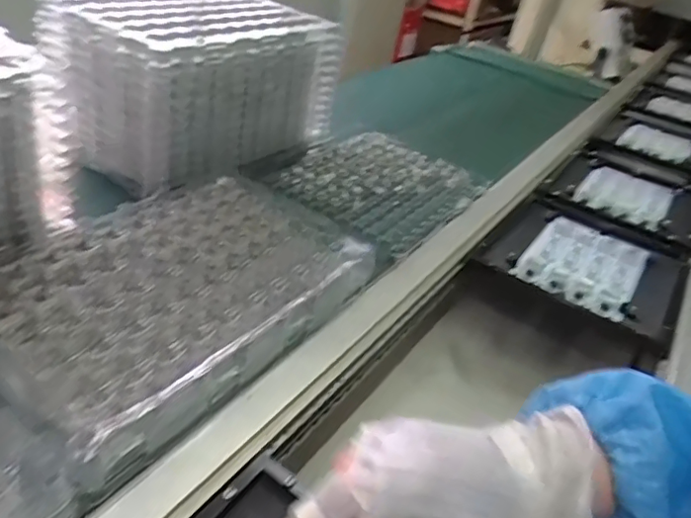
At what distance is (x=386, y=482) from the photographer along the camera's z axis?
274 millimetres

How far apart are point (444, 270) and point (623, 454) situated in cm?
38.0

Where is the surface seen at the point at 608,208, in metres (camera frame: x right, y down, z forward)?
(0.417, -0.081, 0.902)

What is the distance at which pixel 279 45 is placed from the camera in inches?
26.10

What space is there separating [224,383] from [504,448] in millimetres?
218

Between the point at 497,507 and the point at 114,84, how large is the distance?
541 mm

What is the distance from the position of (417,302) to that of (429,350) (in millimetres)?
88

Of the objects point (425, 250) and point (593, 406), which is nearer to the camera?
point (593, 406)

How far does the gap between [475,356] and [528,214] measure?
0.870 feet

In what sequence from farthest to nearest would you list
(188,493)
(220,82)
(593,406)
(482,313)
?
(482,313) > (220,82) > (188,493) > (593,406)

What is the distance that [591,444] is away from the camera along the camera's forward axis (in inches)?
11.83

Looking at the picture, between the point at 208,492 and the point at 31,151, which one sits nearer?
the point at 208,492

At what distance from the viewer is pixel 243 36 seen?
2.089 ft

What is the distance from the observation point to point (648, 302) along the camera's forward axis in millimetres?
795

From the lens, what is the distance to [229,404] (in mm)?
425

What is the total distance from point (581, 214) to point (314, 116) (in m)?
0.44

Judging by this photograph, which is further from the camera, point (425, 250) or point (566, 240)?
point (566, 240)

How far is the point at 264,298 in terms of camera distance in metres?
0.49

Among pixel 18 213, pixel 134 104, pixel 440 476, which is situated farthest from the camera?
pixel 134 104

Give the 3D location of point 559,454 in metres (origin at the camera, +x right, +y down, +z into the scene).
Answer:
(0.112, 0.102, 0.296)

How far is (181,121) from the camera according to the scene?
0.63m

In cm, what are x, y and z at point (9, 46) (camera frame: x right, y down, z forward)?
(-29.7, -18.8, 47.4)

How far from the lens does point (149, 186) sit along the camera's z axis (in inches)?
24.50
